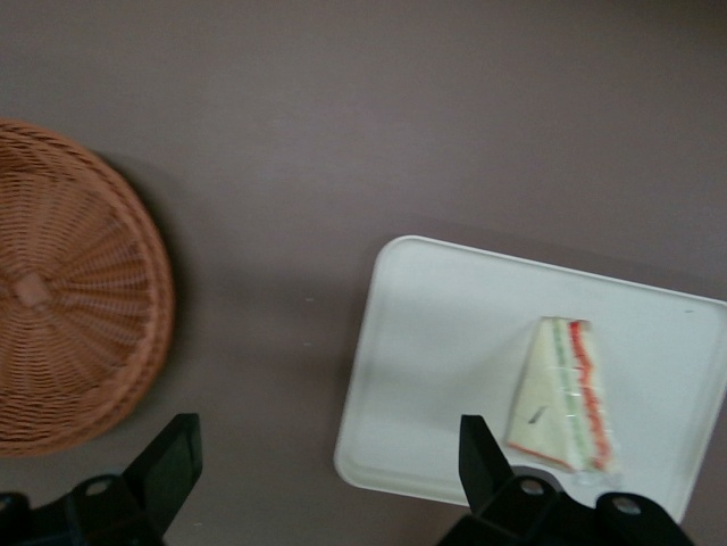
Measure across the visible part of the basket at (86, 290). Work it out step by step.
Actual size ≈ 25.2 cm
Opposite edges: (86, 150), (86, 439)
Size in the image = 439 - 150 = 289 px
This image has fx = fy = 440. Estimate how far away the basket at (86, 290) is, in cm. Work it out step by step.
Distance = focal length * actual size / size in the image = 440 * 25.2 / 289 = 38.4 cm
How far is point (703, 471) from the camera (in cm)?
46.9
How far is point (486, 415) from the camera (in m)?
0.454
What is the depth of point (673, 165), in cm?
42.3
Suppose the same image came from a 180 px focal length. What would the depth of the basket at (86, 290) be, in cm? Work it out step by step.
Distance = focal length * actual size / size in the image = 180 * 25.2 / 289 = 15.7 cm
